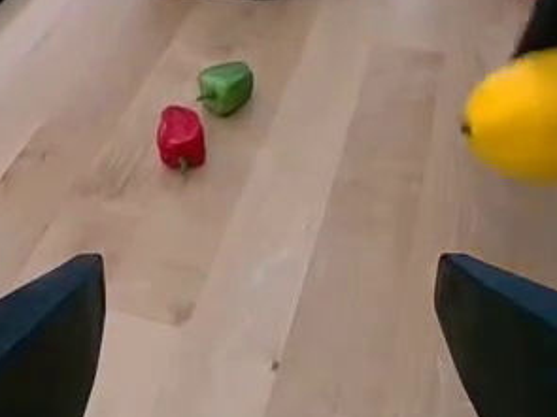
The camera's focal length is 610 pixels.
Distance of the spot at (325, 12) from camera < 0.2 m? (yes/no) Answer: No.
Distance of the spot at (522, 50) from camera < 0.2 m? (yes/no) Answer: No.
Distance of the spot at (163, 78) from camera < 0.3 m? (yes/no) Answer: No.
Distance of the spot at (114, 51) from camera < 1 m? (yes/no) Answer: Yes.
Distance of the spot at (321, 236) from camera < 0.6 m? (yes/no) Answer: Yes.
